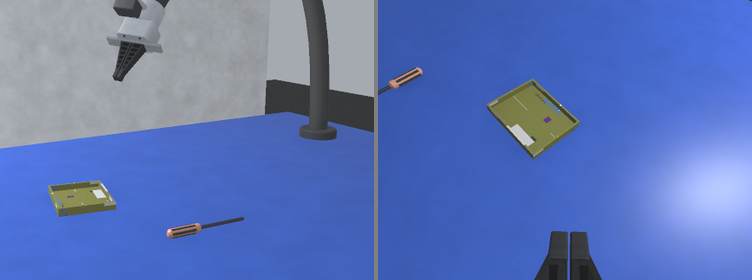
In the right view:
Q1. Estimate the distance between the camera and the spot at pixel (651, 23).
A1. approximately 51.4 centimetres

Q2. What's the depth to the spot at pixel (426, 205)?
A2. approximately 27.7 centimetres

Q3. In this picture, how far from the camera is the tray located at (533, 117)?
A3. approximately 35.2 centimetres

Q4. Depth estimate for the screwdriver located at (402, 79), please.
A4. approximately 35.7 centimetres

Q5. Camera-to-spot at pixel (579, 4) range?
A5. approximately 52.8 centimetres

Q6. Report the point-to-point distance between the tray located at (533, 117) and the spot at pixel (426, 205).
A6. approximately 17.8 centimetres

